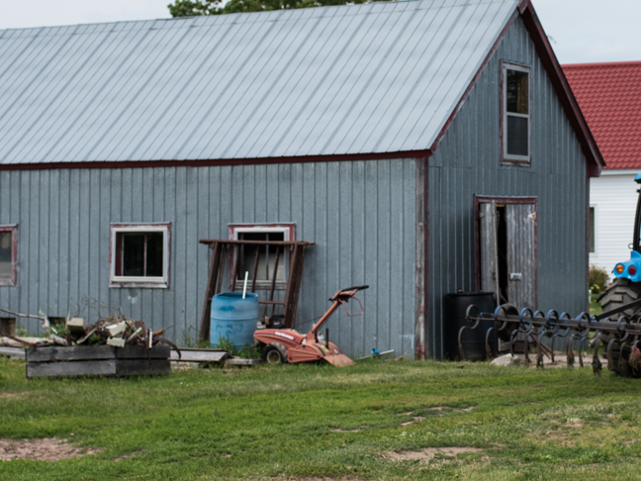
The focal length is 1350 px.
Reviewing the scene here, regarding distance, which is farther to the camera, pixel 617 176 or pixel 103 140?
pixel 617 176

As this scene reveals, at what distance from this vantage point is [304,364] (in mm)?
18191

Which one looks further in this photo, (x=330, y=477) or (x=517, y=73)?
(x=517, y=73)

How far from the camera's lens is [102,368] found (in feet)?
53.6

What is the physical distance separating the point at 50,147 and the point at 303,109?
4.37 m

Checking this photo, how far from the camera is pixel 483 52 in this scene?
20809mm

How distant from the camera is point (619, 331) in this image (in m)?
13.6

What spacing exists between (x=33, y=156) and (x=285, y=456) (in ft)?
43.0

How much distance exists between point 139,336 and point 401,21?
823 cm

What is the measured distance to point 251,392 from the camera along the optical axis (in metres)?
14.8

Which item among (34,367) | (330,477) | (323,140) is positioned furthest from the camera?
(323,140)

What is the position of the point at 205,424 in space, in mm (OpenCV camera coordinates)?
(-1013, 1633, 12163)

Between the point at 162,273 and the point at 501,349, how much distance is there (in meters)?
5.52

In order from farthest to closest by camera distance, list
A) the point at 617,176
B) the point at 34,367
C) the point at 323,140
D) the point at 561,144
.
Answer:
the point at 617,176 > the point at 561,144 > the point at 323,140 > the point at 34,367

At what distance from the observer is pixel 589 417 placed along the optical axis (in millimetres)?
12174

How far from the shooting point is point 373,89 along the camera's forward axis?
2088 cm

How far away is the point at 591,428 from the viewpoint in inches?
453

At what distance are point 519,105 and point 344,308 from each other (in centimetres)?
507

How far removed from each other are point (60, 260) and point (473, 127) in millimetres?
6984

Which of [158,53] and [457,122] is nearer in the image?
[457,122]

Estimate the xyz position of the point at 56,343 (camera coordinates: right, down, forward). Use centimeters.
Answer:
(-316, 125, 1669)

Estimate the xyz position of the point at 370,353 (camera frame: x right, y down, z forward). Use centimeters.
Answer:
(73, 163, 1946)

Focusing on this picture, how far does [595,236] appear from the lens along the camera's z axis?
36.7 m
